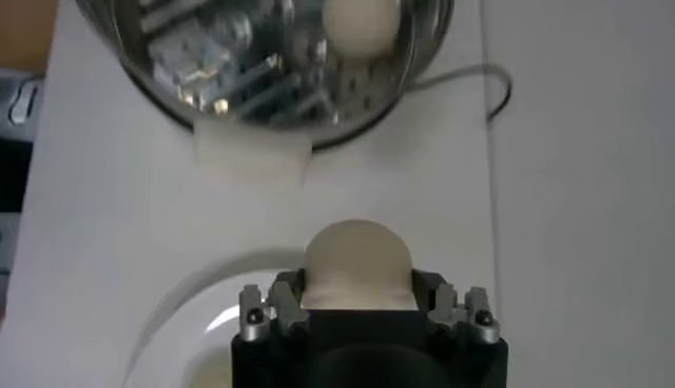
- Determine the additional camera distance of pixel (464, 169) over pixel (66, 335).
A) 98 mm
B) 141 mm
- B) 141 mm
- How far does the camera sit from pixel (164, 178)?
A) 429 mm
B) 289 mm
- A) 429 mm
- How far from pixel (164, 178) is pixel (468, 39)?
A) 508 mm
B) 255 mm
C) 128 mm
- A) 508 mm
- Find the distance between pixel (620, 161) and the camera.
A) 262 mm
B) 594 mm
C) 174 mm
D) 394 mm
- B) 594 mm
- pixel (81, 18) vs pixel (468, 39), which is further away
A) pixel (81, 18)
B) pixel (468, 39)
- B) pixel (468, 39)
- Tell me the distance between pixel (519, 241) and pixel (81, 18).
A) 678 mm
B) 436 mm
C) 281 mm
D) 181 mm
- A) 678 mm
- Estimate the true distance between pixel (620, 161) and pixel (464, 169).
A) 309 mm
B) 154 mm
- A) 309 mm
